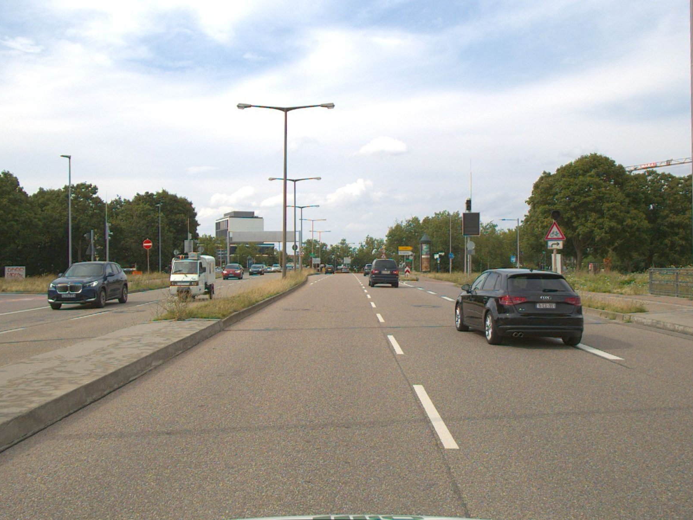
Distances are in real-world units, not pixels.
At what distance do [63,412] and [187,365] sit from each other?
3548 millimetres

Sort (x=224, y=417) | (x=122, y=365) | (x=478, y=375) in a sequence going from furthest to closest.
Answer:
(x=478, y=375), (x=122, y=365), (x=224, y=417)

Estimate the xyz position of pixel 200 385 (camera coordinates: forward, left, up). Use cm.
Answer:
(853, 178, -146)

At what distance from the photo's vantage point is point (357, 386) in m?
8.71

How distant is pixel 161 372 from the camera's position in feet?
30.6

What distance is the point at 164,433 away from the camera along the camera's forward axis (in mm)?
6115

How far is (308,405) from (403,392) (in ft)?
4.63

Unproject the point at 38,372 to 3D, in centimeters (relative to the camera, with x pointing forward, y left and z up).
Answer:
(788, 350, -122)

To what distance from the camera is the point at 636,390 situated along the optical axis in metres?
8.71

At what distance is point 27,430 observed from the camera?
5777 millimetres

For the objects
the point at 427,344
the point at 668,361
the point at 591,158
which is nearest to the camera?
the point at 668,361

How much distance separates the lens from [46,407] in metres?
6.24

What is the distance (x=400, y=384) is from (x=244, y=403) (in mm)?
2245

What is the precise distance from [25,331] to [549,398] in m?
12.3

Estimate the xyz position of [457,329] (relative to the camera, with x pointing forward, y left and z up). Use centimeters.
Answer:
(1611, -254, -153)

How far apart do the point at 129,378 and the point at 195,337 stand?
382 centimetres

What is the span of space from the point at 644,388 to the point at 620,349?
14.1 feet

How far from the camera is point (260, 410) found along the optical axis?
715cm

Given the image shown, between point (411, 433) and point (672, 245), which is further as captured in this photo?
point (672, 245)

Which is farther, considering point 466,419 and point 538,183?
point 538,183

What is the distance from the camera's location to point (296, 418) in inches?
271

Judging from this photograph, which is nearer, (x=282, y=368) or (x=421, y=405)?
(x=421, y=405)

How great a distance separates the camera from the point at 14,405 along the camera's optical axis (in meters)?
6.21
